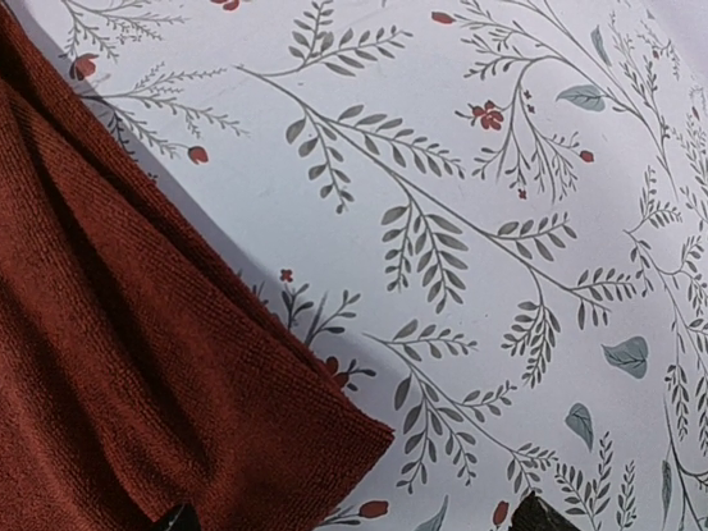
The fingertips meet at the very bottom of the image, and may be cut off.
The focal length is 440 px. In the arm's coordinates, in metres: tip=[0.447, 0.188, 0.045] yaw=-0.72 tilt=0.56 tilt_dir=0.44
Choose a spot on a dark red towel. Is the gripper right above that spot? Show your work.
Dark red towel: at (120, 384)
Going straight down, the gripper lands at: (342, 503)
Gap right in the image ≈ -0.057 m
Gap up in the image ≈ 0.034 m
Image right, in the arm's axes = (cos(yaw), sin(yaw)) = (cos(-0.72), sin(-0.72)) = (0.752, -0.659)
Image up, in the arm's axes = (-sin(yaw), cos(yaw)) = (0.659, 0.752)
Move = gap right × image right + gap up × image up = -0.057 × (0.752, -0.659) + 0.034 × (0.659, 0.752) = (-0.020, 0.063) m
Goal = tip + move = (0.447, 0.188) + (-0.020, 0.063) = (0.427, 0.251) m
Length of the move = √((-0.020)² + 0.063²) = 0.066 m
Lined up (within 0.02 m)? 0.066 ≥ 0.02, so no
